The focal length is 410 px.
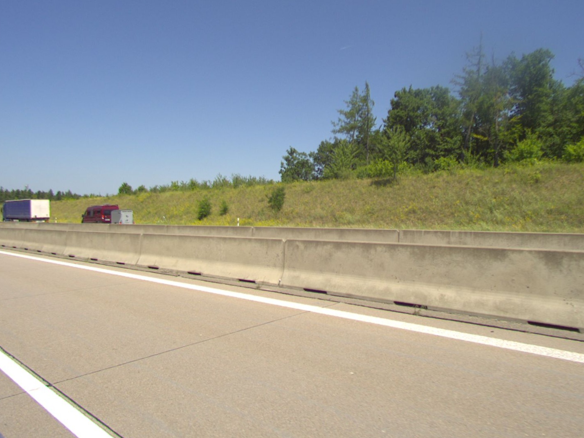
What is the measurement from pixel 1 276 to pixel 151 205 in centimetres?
5884

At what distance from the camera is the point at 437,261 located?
21.3 ft

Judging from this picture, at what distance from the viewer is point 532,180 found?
31238mm

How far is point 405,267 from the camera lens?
22.5 feet

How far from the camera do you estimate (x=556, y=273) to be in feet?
17.7

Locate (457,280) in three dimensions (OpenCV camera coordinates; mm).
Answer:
(2551, 921, 6277)

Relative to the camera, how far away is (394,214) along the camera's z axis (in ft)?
114

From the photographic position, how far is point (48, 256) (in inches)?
680

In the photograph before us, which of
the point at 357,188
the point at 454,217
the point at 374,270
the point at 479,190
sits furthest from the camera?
the point at 357,188

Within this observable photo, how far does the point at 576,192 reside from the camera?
28111 millimetres

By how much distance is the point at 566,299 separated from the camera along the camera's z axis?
5.32 metres

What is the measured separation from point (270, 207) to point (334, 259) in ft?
130

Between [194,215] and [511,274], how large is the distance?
171ft

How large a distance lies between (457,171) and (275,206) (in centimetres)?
1893

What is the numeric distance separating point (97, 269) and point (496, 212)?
2732 cm

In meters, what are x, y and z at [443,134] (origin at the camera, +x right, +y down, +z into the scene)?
(24.50, -13.24, 65.71)

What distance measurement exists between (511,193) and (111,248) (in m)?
28.9

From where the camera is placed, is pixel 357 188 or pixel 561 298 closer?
pixel 561 298

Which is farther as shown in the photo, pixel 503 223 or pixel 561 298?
pixel 503 223

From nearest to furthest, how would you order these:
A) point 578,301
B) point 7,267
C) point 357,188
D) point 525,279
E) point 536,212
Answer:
point 578,301, point 525,279, point 7,267, point 536,212, point 357,188

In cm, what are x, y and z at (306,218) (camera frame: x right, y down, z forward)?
(153, -9, 4088)

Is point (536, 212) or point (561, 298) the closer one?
point (561, 298)

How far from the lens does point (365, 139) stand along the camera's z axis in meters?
65.7
